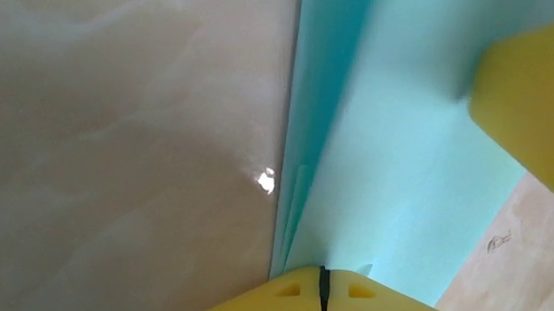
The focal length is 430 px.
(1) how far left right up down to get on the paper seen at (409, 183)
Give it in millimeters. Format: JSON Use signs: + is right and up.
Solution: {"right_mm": 20, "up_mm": 17}
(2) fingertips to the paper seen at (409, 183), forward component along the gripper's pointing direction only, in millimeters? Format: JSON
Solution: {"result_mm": 18}
